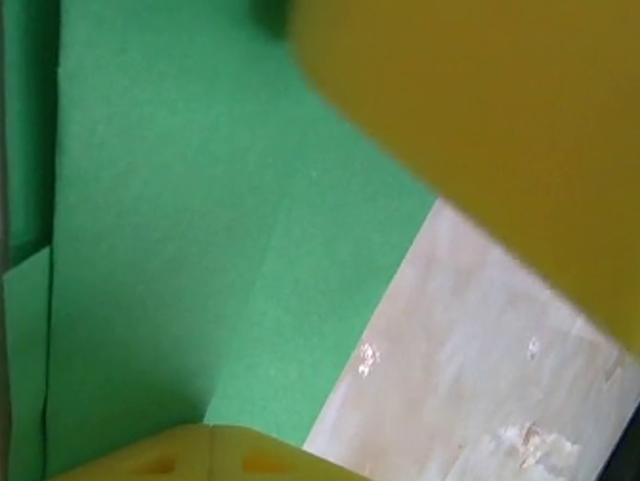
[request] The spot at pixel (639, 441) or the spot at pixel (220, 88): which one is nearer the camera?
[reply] The spot at pixel (220, 88)
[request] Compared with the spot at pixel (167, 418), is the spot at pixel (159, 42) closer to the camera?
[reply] Yes
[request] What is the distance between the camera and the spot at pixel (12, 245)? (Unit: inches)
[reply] 2.3 in
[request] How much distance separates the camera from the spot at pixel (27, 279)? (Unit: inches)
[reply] 2.4 in
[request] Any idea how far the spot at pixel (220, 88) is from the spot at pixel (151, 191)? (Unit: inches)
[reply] 0.5 in
